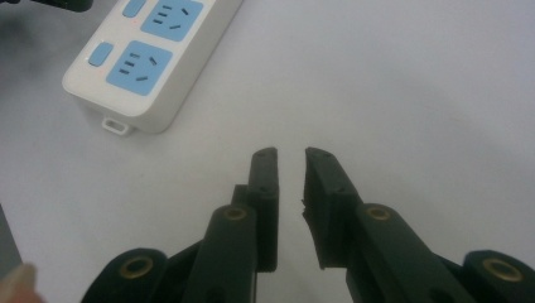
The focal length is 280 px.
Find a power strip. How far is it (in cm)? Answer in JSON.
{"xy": [133, 72], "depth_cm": 17.1}
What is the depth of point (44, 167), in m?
0.19
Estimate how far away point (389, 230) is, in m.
0.06
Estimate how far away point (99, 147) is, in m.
0.19
